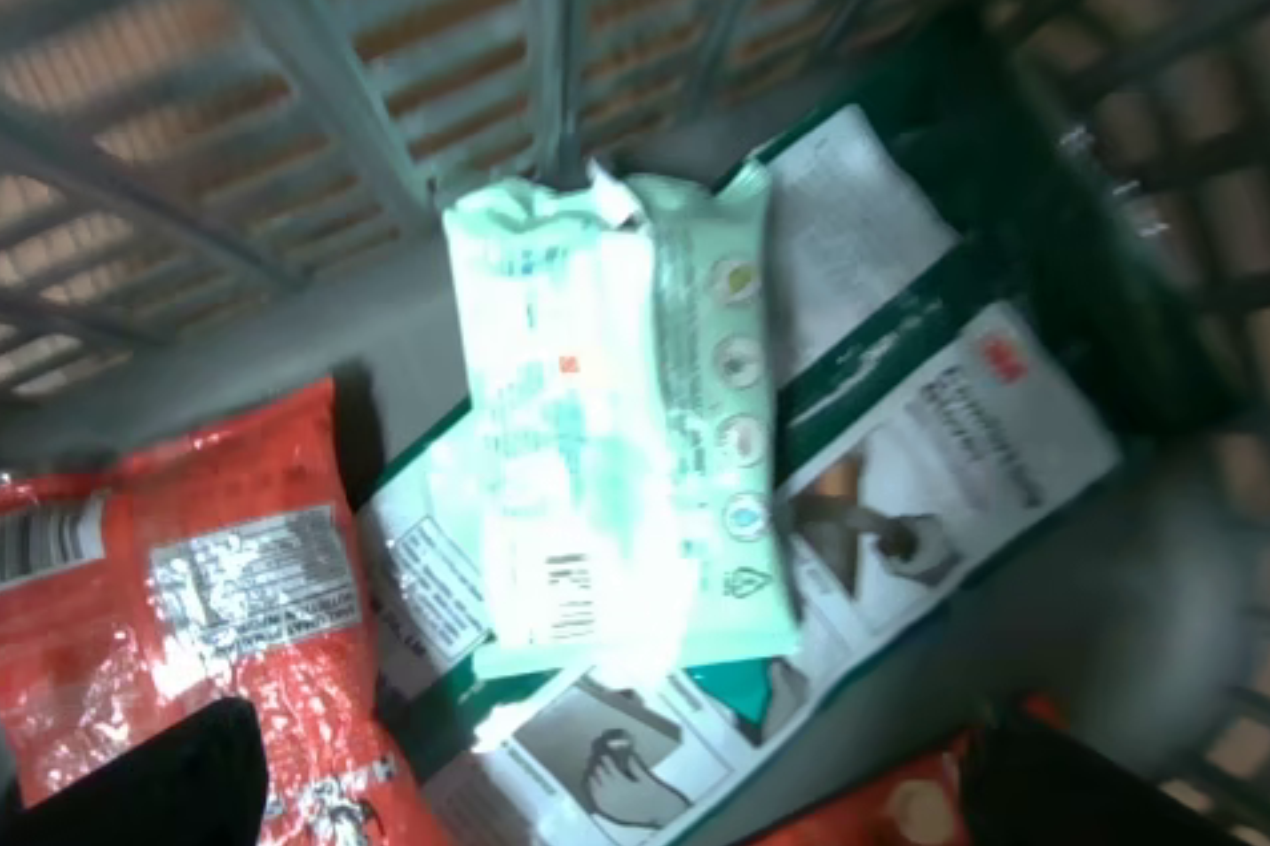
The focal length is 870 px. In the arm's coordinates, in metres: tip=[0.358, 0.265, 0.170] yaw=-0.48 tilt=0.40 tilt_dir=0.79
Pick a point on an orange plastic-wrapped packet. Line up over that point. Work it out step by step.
Orange plastic-wrapped packet: at (150, 578)
Spot straight below the gripper: (545, 546)
Error right in the image ≈ -0.091 m
Error up in the image ≈ -0.007 m
Image right, in the arm's axes = (cos(yaw), sin(yaw)) = (cos(-0.48), sin(-0.48)) = (0.887, -0.462)
Image up, in the arm's axes = (-sin(yaw), cos(yaw)) = (0.462, 0.887)
Move = error right · image right + error up · image up = -0.091 · (0.887, -0.462) + (-0.007) · (0.462, 0.887) = (-0.084, 0.036) m
Goal = tip + move = (0.358, 0.265) + (-0.084, 0.036) = (0.274, 0.301) m
Length of the move = √((-0.084)² + 0.036²) = 0.091 m
Lined up already (within 0.02 m)? 0.091 ≥ 0.02, so no
